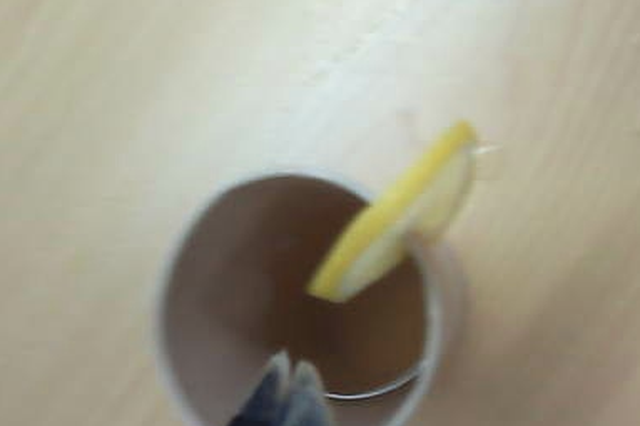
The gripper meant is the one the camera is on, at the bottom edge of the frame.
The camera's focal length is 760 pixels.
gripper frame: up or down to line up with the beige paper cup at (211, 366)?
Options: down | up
down

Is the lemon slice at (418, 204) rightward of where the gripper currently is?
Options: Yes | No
Yes

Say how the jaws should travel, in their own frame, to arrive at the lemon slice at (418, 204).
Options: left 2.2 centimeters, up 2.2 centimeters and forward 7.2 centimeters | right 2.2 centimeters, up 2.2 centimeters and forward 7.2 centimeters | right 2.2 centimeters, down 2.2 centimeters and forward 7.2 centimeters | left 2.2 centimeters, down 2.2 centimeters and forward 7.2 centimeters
right 2.2 centimeters, down 2.2 centimeters and forward 7.2 centimeters

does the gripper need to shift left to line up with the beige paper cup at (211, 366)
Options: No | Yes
Yes

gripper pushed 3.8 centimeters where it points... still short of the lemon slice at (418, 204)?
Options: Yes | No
Yes

